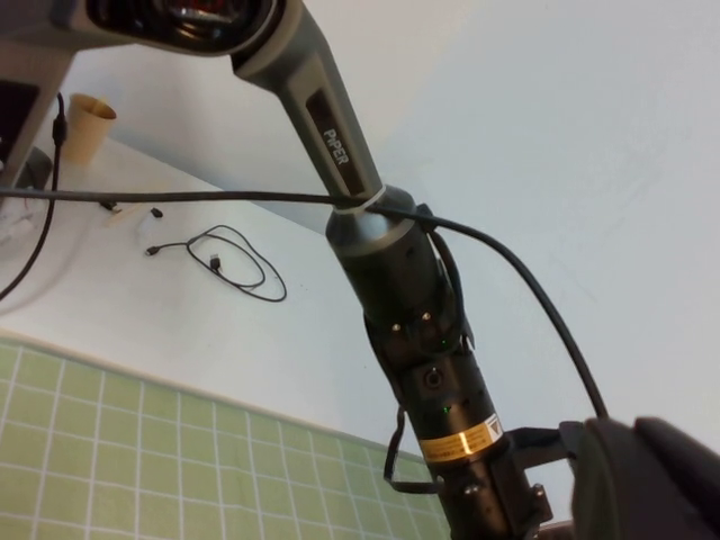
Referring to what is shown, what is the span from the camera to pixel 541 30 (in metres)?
1.10

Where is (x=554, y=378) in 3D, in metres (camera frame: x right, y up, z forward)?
(0.336, -0.161, 1.176)

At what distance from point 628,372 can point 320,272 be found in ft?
1.77

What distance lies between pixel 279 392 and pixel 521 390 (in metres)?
0.53

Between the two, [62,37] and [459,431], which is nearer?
[62,37]

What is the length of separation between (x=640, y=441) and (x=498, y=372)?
45.66 inches

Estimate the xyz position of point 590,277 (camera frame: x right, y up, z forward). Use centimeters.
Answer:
(37.7, 1.2, 111.5)

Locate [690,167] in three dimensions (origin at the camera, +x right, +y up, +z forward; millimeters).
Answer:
(487, 173, 1011)

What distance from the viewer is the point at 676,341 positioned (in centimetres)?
104.6

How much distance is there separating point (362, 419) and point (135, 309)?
0.32 metres

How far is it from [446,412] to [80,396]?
1.346 feet

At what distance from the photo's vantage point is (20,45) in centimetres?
28.0

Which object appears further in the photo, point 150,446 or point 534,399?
point 534,399

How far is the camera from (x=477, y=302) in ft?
4.09

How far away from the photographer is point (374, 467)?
0.83 m

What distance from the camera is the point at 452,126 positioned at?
1.23 metres

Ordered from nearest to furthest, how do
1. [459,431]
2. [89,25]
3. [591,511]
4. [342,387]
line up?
1. [591,511]
2. [89,25]
3. [459,431]
4. [342,387]

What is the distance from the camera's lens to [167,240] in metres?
1.02

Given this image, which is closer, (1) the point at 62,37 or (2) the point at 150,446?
(1) the point at 62,37

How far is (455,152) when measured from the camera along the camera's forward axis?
4.066 feet

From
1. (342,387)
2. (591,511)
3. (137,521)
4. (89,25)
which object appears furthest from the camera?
(342,387)

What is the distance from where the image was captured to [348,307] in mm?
1165

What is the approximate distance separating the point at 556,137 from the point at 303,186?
521 mm
